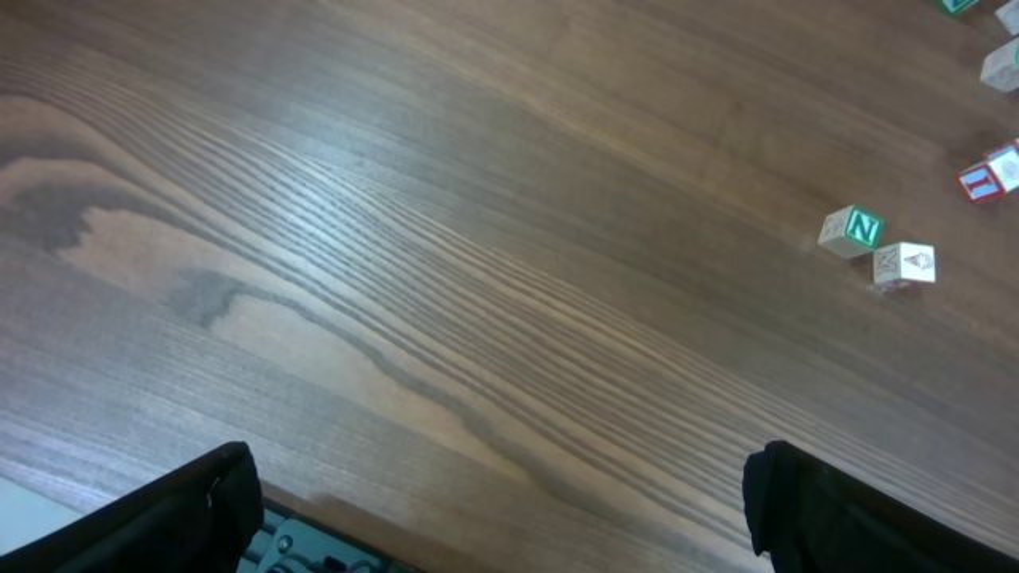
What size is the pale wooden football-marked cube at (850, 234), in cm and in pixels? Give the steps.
Real span ≈ 3.9 cm
Opposite edges: (840, 256), (861, 211)
Apparent span = √((861 - 840)² + (256 - 211)²) = 50 px
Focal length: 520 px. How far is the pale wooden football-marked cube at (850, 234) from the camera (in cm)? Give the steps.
Distance from the camera = focal length × real span / apparent span = 520 × 3.9 / 50 = 40.6 cm
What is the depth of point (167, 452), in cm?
36.2
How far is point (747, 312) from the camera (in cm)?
42.1
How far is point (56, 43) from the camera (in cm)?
40.5
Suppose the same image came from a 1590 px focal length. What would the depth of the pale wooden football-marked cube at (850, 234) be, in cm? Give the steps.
Distance from the camera = focal length × real span / apparent span = 1590 × 3.9 / 50 = 124.0 cm
